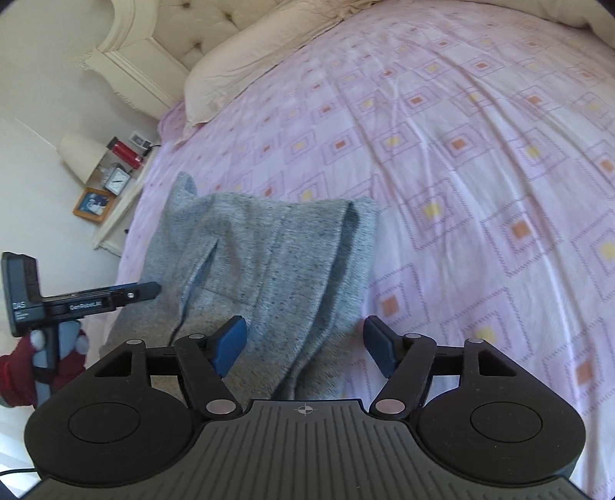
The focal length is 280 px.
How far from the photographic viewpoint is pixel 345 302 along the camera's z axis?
0.478 ft

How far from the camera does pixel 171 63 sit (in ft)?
2.713

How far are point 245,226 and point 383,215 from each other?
105 mm

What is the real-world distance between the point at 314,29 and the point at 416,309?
0.681 metres

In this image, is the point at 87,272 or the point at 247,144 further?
the point at 87,272

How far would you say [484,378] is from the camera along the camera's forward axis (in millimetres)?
60

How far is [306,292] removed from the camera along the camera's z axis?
0.496 ft

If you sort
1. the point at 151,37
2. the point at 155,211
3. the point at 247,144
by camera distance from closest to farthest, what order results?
the point at 247,144 < the point at 155,211 < the point at 151,37

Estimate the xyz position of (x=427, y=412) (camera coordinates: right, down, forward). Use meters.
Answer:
(0.028, 0.034, 0.053)

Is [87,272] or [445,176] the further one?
[87,272]

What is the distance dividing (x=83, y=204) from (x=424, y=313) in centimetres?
147.3

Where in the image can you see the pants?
(268,262)

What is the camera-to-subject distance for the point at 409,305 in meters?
0.138

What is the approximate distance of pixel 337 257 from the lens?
159 mm

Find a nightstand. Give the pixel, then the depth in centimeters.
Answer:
(118, 207), 94.3 centimeters

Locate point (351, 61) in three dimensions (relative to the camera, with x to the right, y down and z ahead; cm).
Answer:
(6.7, -27.4, 32.4)

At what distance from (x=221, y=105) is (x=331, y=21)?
344mm

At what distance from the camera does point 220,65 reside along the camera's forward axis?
0.570 m

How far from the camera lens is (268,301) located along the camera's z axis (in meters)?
0.162
